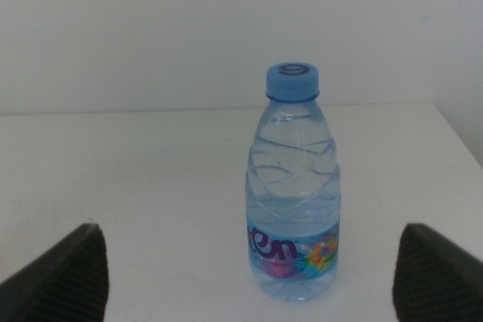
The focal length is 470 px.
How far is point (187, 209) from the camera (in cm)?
43.9
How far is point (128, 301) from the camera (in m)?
0.342
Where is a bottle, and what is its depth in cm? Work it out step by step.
Pixel: (293, 179)
Endpoints: (293, 63), (293, 299)
Span in pixels = 299 - 63 = 236 px
Physical span ≈ 16.2 cm
Distance from the camera = focal length × physical span / span in pixels = 470 × 16.2 / 236 = 32.3 cm
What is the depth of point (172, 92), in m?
0.635
